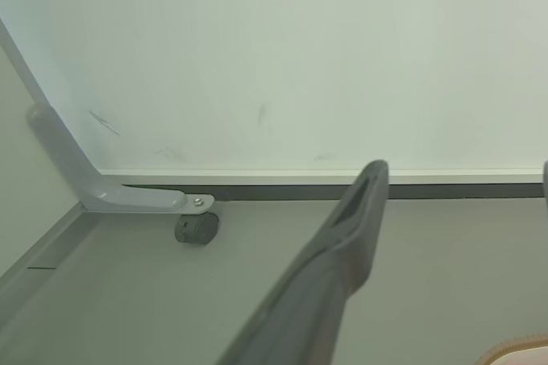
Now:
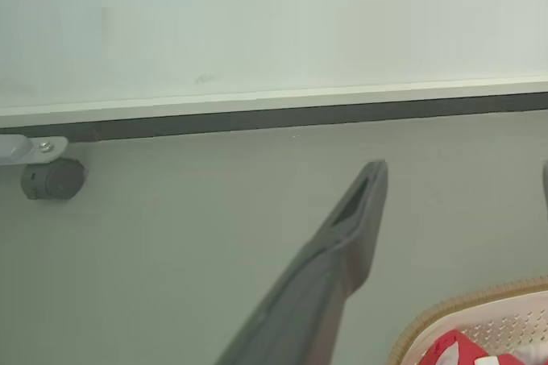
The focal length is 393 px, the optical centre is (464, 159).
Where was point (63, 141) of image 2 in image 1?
[210, 198]
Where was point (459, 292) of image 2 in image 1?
[514, 349]
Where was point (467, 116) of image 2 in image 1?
[522, 199]
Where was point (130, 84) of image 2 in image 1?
[265, 159]
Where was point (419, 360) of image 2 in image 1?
out of view
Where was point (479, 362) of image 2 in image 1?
out of view
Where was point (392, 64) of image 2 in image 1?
[465, 155]
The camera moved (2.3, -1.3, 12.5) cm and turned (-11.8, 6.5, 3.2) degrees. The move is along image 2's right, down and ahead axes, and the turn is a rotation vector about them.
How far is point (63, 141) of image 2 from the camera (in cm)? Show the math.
Match in image 1: (210, 198)
Lens distortion: too large to triangulate
Depth by eye ~ 47.0 cm
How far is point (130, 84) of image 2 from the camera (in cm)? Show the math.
Match in image 1: (265, 159)
Lens distortion: too large to triangulate
Depth by eye ~ 52.6 cm
